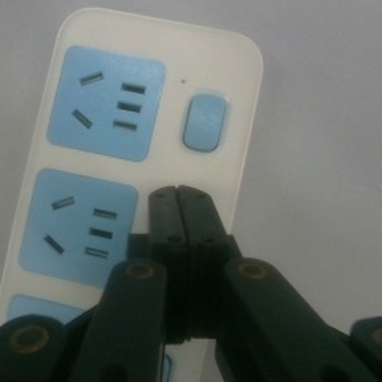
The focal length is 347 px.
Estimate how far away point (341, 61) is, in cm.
14.0
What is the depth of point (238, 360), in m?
0.063
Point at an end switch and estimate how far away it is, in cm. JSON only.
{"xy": [204, 121], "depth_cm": 10.5}
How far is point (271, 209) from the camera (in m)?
0.140
